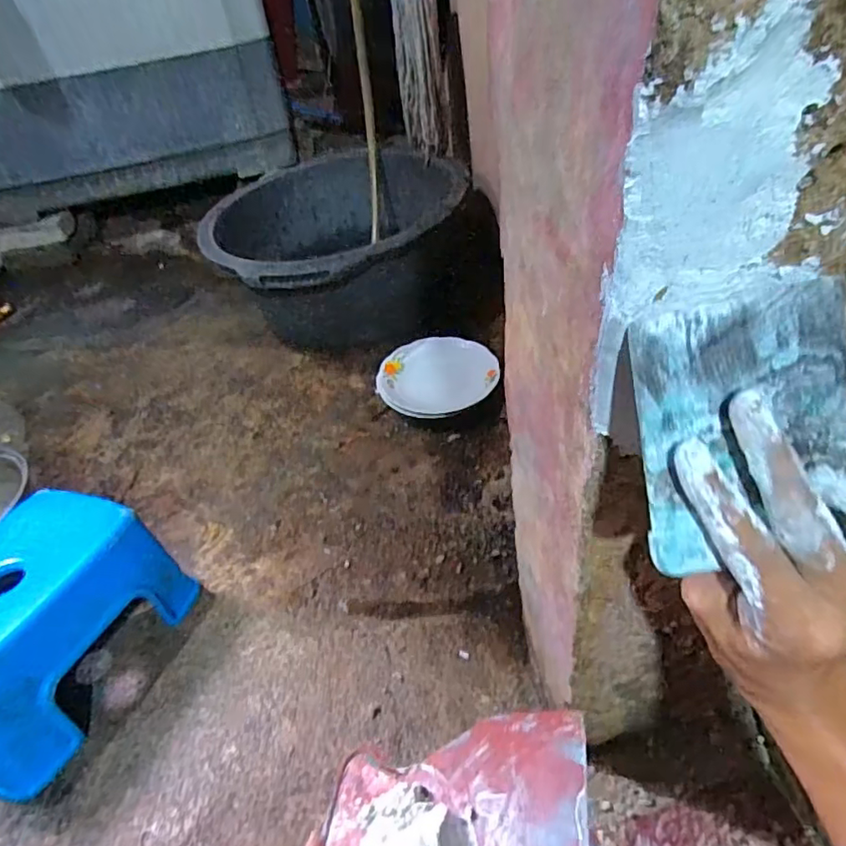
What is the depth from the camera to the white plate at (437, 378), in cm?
105.8
